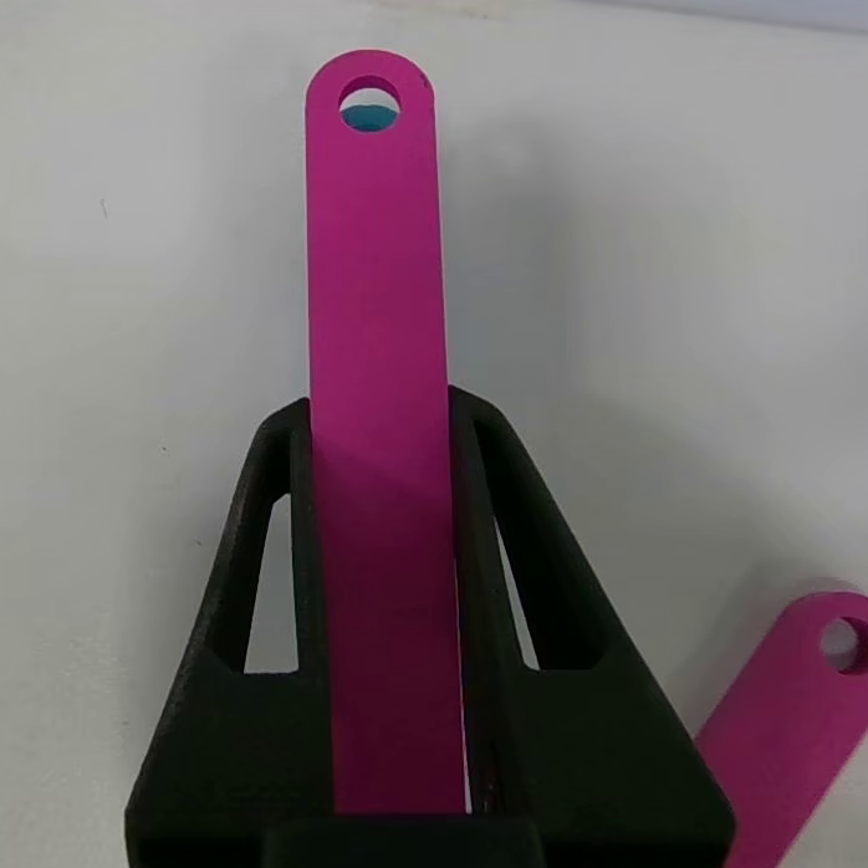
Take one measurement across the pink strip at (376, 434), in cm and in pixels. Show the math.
Actual size ≈ 2.1 cm
Edges: (308, 438), (449, 430)
Apparent size = √((449 - 308)² + (438 - 430)²) = 141 px
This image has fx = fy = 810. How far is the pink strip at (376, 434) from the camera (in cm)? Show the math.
Distance = focal length · actual size / apparent size = 810 · 2.1 / 141 = 12.1 cm
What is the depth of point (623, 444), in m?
0.142
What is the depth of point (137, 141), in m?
0.161
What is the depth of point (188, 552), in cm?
14.7
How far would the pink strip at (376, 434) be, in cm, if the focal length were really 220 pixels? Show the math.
Distance = focal length · actual size / apparent size = 220 · 2.1 / 141 = 3.3 cm
